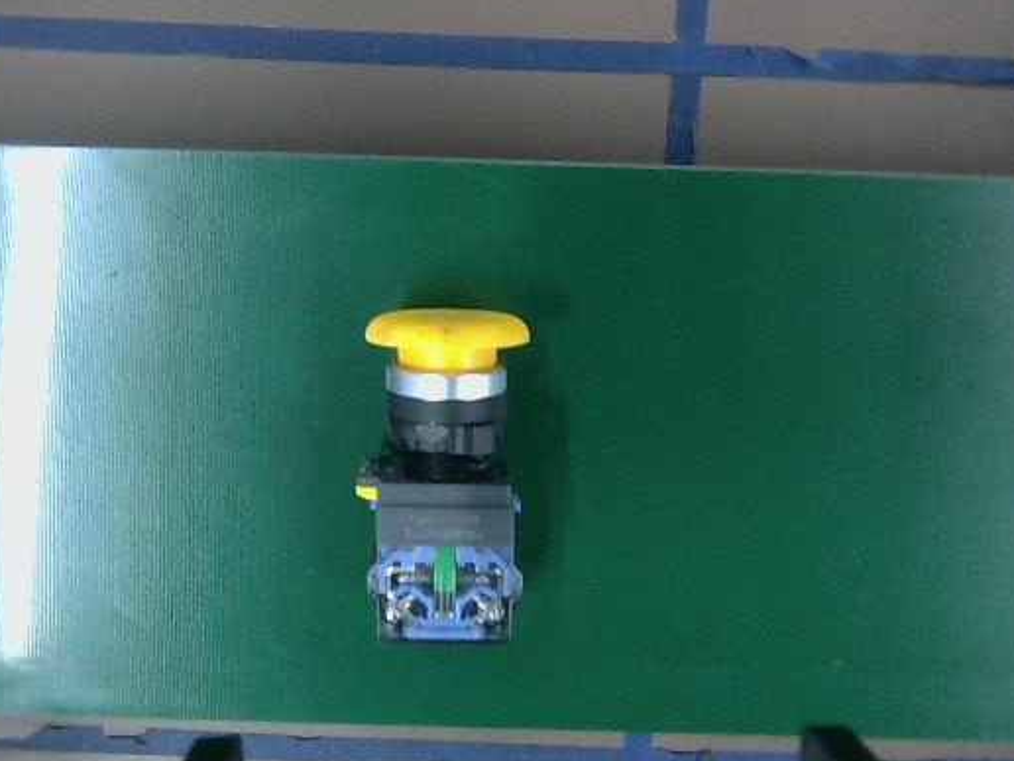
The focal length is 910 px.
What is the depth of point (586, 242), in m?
0.23
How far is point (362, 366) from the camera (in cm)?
23.8
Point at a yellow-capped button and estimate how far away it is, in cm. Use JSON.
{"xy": [433, 341], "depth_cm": 21.4}
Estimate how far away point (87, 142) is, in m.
0.29
